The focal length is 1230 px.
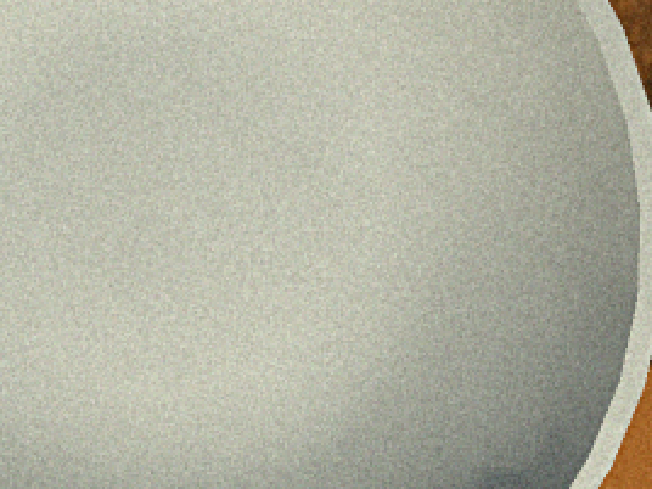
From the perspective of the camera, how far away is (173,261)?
0.173 meters

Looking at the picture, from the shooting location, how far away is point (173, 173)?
171 mm

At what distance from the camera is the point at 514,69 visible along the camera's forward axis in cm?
15.7

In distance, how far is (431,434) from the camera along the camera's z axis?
6.70 inches

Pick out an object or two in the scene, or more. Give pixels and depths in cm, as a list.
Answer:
- bowl [149, 222]: 17.2 cm

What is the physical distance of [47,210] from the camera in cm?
17.1

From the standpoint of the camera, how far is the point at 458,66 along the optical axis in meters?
0.162
